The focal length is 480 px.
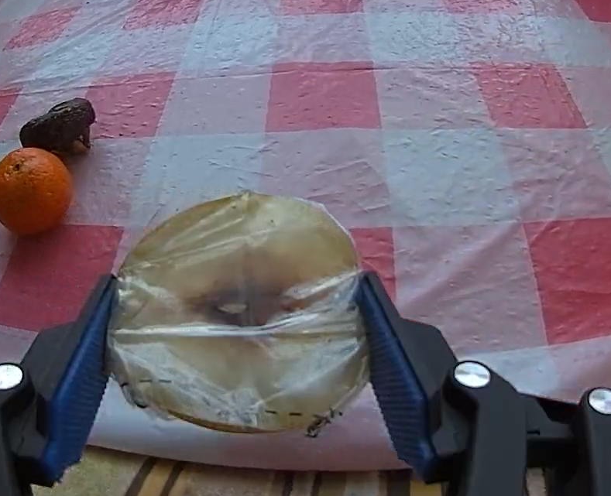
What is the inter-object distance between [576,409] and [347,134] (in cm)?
17.2

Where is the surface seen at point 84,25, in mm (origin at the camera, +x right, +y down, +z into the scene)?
(-168, -167, 308)

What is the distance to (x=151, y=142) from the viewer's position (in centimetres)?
22.8

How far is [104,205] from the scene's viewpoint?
0.208 metres

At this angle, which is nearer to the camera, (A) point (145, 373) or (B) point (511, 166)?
(A) point (145, 373)

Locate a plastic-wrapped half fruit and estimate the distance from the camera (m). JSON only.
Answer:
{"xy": [238, 315], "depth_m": 0.105}

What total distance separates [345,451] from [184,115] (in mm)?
182

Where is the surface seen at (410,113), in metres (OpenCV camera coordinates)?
(0.053, -0.065, 0.228)

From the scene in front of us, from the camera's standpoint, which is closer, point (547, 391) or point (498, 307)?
point (547, 391)

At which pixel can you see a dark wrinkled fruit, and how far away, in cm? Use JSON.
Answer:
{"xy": [57, 127], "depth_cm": 20.3}

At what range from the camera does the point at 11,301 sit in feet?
0.594

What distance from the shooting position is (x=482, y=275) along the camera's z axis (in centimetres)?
17.7

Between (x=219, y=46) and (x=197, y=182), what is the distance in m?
0.112

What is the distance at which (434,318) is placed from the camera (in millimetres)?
170

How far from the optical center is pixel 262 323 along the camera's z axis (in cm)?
10.5

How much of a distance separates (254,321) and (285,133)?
0.140 meters

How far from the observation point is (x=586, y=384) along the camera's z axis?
0.482 ft

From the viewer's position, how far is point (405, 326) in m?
0.100
